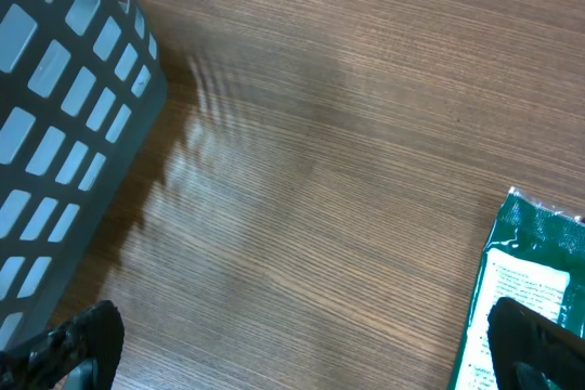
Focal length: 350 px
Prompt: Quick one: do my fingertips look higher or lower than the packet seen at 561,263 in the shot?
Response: Lower.

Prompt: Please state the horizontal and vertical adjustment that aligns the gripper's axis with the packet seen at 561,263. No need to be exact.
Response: 172 millimetres to the right and 72 millimetres down.

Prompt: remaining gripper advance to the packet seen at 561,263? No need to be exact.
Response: 120 millimetres.

